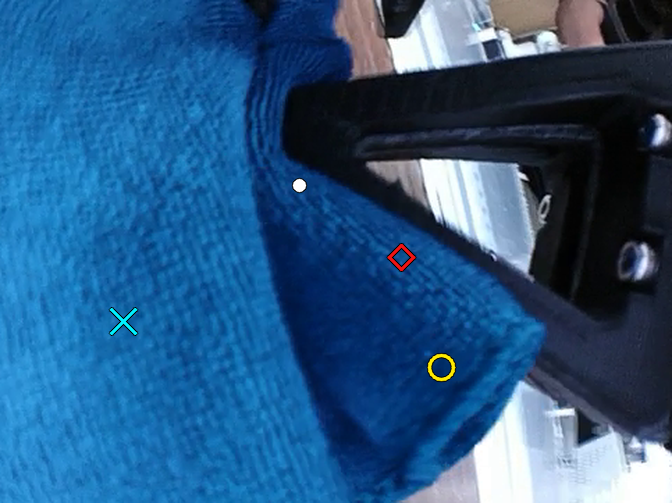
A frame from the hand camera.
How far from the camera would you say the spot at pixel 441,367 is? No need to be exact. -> 57 millimetres
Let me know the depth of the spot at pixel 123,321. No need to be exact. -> 49 millimetres
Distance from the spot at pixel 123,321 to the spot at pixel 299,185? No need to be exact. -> 34 millimetres
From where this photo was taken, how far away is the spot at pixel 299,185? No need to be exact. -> 71 millimetres
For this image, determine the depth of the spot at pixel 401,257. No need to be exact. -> 63 millimetres
